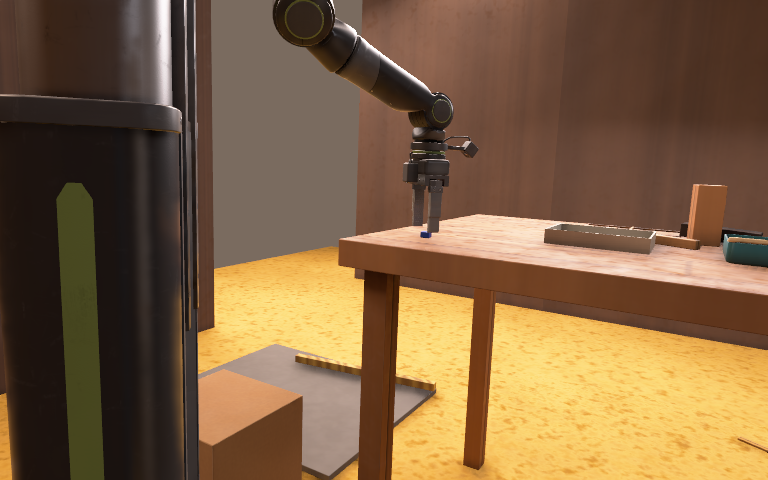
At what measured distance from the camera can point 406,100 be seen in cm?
90.3

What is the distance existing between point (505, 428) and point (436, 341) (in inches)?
34.58

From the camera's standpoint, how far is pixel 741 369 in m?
2.412

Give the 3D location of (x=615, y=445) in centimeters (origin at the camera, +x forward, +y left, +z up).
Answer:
(170.0, -76.1, -67.6)

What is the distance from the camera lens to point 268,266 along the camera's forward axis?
4327 millimetres

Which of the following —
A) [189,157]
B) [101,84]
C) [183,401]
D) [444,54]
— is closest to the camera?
[101,84]

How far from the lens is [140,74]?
32.8 cm

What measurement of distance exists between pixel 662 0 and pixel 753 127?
0.821m

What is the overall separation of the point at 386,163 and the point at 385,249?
291.9 cm

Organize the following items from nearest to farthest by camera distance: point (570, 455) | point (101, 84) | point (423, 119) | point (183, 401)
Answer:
1. point (101, 84)
2. point (183, 401)
3. point (423, 119)
4. point (570, 455)

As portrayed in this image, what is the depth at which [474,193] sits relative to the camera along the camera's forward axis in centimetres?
343.0

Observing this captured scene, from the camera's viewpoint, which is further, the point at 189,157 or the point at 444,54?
the point at 444,54

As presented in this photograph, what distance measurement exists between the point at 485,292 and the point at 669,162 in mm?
1958

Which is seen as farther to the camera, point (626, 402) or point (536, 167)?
point (536, 167)

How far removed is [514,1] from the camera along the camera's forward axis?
3165mm

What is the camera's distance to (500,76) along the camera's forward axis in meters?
3.258

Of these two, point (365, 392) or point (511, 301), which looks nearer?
point (365, 392)

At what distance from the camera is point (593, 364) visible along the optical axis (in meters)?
2.405

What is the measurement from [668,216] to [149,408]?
3061mm

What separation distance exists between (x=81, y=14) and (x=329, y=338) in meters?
2.400

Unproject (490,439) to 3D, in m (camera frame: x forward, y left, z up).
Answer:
(1.709, -0.352, -0.659)

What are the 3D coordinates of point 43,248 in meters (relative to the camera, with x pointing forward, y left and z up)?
(0.314, 0.207, -0.005)

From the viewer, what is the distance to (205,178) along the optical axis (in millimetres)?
2574
